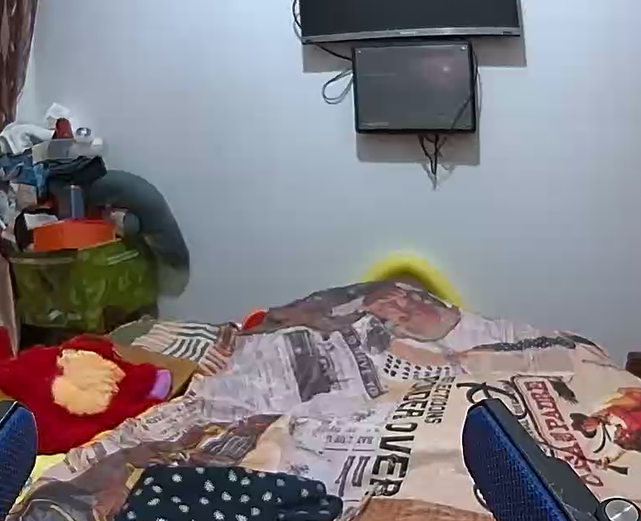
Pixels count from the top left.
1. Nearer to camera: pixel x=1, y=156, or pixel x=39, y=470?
pixel x=39, y=470
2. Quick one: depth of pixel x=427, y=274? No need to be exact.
1.8 m
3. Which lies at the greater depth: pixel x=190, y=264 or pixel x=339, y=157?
pixel x=190, y=264
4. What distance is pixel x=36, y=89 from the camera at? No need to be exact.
2.1 m
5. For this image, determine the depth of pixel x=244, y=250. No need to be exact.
1.9 m
